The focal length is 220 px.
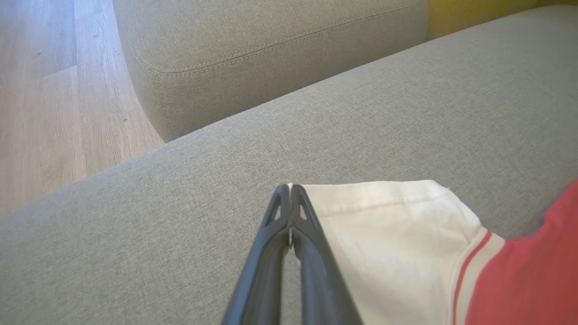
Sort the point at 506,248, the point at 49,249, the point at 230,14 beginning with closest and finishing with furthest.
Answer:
the point at 506,248
the point at 49,249
the point at 230,14

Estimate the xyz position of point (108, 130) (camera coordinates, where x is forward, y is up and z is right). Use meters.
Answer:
(0.639, 0.124, -0.540)

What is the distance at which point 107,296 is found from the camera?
148mm

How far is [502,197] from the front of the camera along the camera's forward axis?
0.559 ft

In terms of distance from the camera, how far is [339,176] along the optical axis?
183 millimetres

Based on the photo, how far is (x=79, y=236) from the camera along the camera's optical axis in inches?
6.69

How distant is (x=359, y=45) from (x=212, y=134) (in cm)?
30.3

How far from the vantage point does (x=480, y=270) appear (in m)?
0.128

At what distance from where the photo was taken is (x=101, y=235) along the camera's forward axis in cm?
16.9

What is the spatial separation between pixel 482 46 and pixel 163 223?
41.1cm

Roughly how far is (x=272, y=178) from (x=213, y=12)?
0.281m

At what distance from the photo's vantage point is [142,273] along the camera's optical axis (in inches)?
6.05

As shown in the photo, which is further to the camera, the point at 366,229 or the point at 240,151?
the point at 240,151

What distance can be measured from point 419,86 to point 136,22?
404 millimetres

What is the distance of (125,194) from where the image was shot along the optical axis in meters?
0.189

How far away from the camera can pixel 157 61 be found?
298mm

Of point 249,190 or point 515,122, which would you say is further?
point 515,122

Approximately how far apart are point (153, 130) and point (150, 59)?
0.394 metres

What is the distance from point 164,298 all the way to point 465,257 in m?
0.194

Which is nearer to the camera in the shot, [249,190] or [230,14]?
[249,190]

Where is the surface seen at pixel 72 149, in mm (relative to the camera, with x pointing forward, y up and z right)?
(612, 67, -627)

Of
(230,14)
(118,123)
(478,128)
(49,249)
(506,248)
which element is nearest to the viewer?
(506,248)

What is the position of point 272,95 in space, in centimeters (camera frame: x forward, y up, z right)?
(34.6, 12.0, -2.6)
